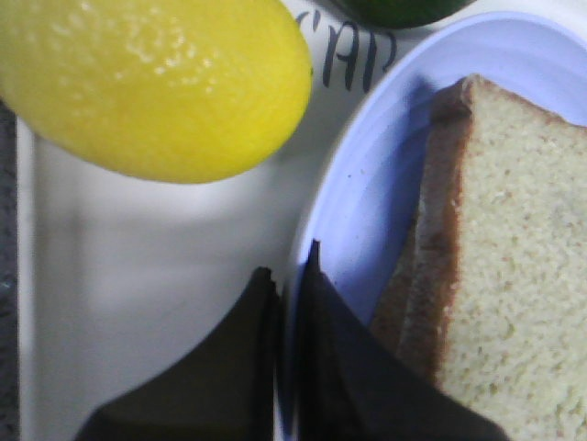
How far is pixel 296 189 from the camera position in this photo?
168mm

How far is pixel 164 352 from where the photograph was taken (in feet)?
0.44

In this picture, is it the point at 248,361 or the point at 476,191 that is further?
the point at 476,191

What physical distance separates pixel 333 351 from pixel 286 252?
0.09m

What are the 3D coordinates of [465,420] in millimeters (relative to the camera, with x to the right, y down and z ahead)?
(23, 29, 60)

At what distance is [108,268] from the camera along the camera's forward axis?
0.420 ft

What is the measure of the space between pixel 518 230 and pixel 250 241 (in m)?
0.09

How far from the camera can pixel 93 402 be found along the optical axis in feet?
0.40

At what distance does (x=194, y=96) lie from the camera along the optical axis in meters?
0.09

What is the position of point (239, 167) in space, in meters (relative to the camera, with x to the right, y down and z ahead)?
(-0.014, -0.008, 0.113)

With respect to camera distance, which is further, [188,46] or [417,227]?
[417,227]

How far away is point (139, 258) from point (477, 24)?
0.14 m

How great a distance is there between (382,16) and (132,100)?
0.11 metres

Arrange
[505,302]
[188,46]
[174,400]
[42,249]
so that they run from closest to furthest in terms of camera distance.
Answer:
[174,400] < [188,46] < [42,249] < [505,302]

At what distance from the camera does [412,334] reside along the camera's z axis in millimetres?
141

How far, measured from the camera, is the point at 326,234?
156 millimetres

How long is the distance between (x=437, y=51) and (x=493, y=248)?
0.07 m

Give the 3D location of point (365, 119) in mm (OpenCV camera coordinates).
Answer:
(24, -27, 151)

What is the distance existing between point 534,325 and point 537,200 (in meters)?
0.04

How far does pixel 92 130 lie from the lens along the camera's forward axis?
3.59 inches

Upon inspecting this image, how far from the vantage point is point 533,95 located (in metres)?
0.20

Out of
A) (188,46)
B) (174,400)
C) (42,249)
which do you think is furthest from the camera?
(42,249)
